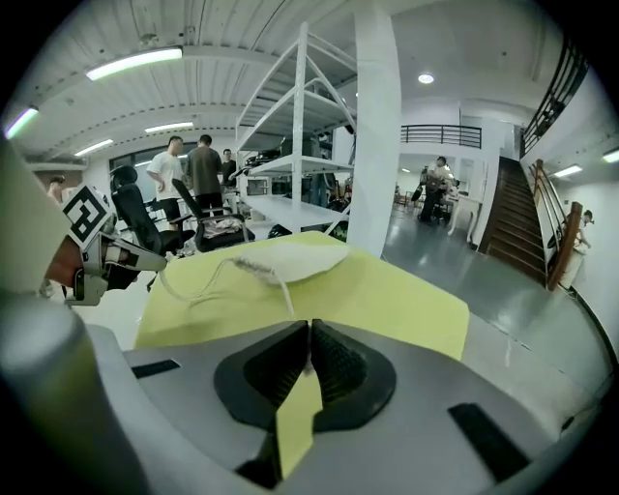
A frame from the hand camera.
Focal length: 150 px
| pixel <325, 218> behind pixel <327, 312> (depth) | 34in |
| pixel <333, 286> distance from viewpoint | 13in |
| distance from pixel <352, 131> to pixel <390, 211> | 31in |
